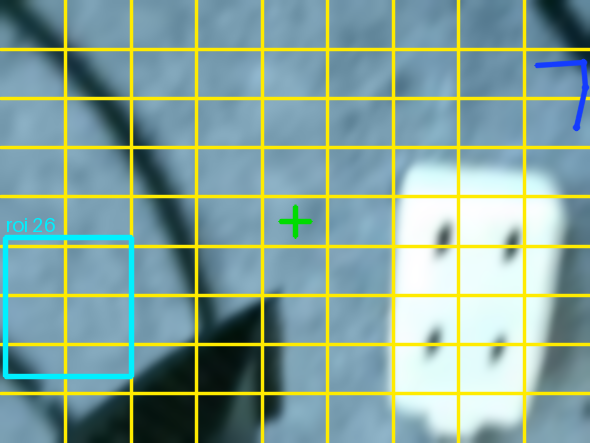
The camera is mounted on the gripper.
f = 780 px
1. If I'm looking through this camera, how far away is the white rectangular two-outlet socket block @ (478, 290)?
roughly 0.152 m
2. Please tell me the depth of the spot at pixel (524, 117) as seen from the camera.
roughly 0.150 m
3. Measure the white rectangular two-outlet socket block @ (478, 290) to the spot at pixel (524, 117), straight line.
roughly 0.035 m
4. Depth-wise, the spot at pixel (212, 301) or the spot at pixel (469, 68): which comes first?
the spot at pixel (469, 68)
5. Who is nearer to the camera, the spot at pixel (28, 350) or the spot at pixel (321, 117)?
the spot at pixel (321, 117)
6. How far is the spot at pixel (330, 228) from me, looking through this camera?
roughly 0.163 m
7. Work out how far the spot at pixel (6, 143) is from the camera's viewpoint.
roughly 0.171 m
